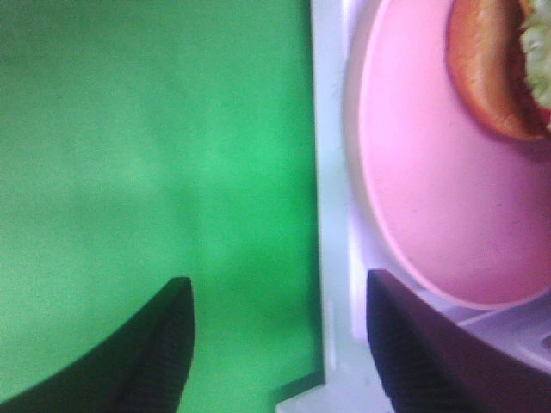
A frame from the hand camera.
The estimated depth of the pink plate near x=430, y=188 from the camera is 229 millimeters.
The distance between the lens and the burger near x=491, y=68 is 211 millimeters.
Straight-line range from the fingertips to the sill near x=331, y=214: 109 millimeters.
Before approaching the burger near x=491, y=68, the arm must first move 107 millimeters to the right and 52 millimeters up.
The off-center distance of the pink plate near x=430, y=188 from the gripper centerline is 84 millimeters to the right.
